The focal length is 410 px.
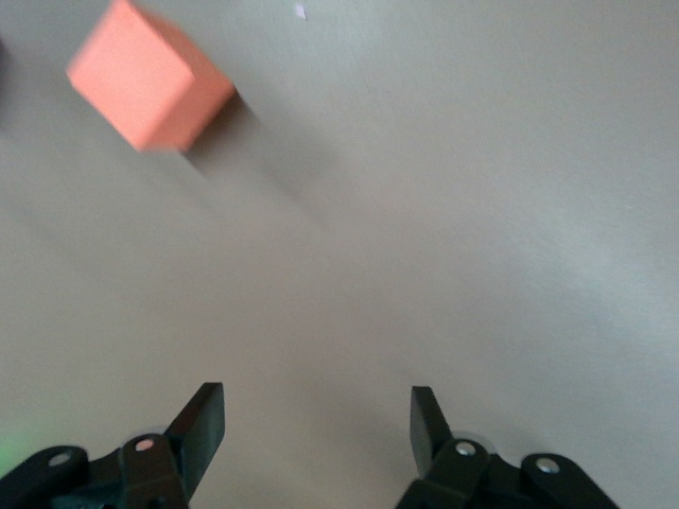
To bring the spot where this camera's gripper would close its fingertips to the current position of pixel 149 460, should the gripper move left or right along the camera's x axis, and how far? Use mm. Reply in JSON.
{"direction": "left", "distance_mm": 39}

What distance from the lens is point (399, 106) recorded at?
0.28 meters

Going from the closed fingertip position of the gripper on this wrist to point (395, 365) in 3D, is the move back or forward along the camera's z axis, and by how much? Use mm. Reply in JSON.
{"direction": "forward", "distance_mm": 171}

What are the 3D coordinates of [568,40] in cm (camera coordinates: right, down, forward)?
(14.1, -13.6, 25.4)

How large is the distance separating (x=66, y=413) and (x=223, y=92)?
358mm

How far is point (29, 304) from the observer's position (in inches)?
15.03

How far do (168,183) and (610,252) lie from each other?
33.3 centimetres

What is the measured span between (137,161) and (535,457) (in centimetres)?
33.1

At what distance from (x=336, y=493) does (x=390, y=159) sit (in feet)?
1.00

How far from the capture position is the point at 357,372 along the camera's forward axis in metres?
0.34

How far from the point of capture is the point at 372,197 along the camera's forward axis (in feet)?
0.99

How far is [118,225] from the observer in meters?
0.34

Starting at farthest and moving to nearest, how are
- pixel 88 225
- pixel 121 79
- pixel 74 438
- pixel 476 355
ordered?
pixel 74 438 → pixel 88 225 → pixel 476 355 → pixel 121 79

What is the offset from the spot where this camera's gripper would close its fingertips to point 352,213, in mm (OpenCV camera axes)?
(18, -96, 143)

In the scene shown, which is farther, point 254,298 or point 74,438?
point 74,438

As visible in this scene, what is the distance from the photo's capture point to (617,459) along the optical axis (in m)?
0.33

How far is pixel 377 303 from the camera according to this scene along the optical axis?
323mm

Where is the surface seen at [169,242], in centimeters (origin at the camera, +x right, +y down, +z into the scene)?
(-14.4, -1.4, 33.9)

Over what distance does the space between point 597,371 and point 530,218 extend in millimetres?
131

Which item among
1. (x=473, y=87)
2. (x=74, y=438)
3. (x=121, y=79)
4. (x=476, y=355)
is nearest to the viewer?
(x=121, y=79)

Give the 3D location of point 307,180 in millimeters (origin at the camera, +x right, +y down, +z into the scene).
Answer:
(-26, -58, 306)

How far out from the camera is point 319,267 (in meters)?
0.32

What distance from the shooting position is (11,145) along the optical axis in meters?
0.34

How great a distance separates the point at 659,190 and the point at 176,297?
370mm

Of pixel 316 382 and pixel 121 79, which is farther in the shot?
pixel 316 382

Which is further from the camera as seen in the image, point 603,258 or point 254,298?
point 254,298

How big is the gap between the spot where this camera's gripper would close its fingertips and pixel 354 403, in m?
0.20
